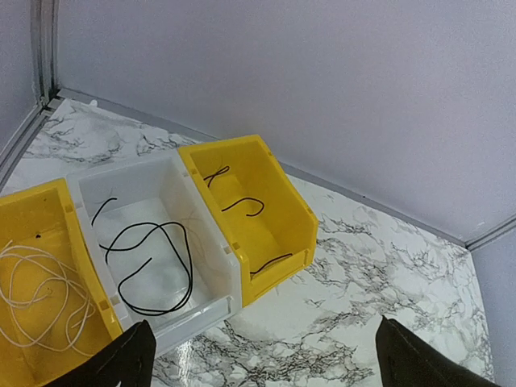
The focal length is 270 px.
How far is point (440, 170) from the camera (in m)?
0.47
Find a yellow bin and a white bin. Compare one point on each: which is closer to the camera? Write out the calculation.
Yellow bin: at (271, 235), depth: about 37.3 cm
White bin: at (153, 185), depth: about 29.6 cm
Depths: 29.6 < 37.3
Answer: white bin
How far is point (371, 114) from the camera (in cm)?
38.6
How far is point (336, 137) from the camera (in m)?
0.43
